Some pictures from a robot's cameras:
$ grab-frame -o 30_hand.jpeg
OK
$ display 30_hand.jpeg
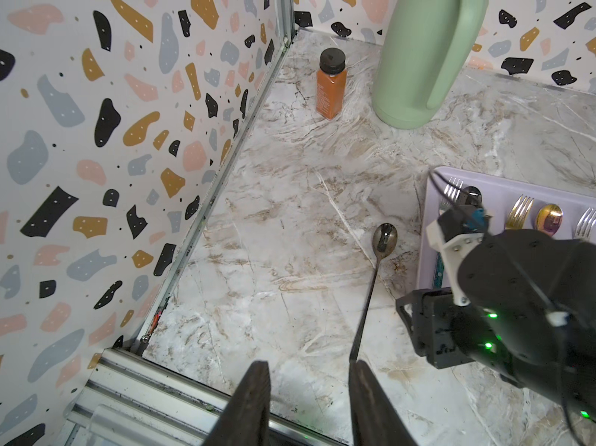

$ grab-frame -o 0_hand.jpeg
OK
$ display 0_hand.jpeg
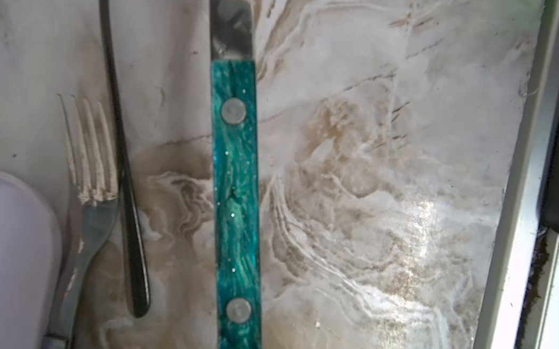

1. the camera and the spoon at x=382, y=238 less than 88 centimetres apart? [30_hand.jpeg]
yes
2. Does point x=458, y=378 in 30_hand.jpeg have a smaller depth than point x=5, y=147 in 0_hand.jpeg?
no
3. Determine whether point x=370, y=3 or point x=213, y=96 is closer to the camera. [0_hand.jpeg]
point x=213, y=96
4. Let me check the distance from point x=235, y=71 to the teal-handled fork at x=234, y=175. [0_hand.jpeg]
2.3 centimetres
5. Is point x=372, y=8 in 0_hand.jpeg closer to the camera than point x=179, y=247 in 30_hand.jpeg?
yes
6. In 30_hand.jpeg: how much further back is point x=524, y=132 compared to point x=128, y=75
15.1 centimetres
